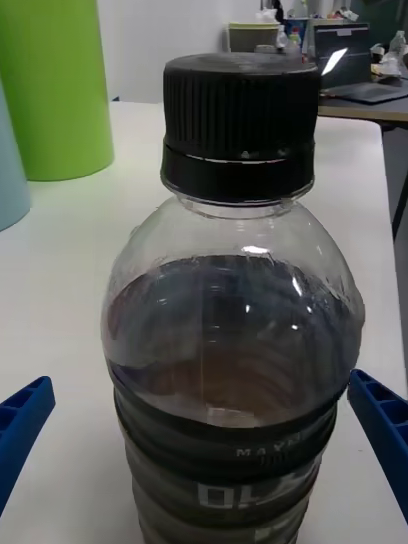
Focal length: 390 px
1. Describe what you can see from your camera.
A clear plastic bottle of dark liquid stands on a white table between two blue gripper fingers. A bright green object and part of a light blue one are at the left. Behind them, a cluttered desk holds a dark laptop-like device and various other items.
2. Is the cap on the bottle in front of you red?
No, the cap is black.
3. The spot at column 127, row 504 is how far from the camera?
That's 7.0 in.
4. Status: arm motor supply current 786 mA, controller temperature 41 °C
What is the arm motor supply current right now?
786 mA
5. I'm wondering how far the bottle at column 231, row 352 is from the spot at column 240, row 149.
Straight line: 1.6 in.
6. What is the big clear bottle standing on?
A white tabletop.
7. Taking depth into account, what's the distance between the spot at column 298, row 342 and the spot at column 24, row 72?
That's roughly 18.8 in.
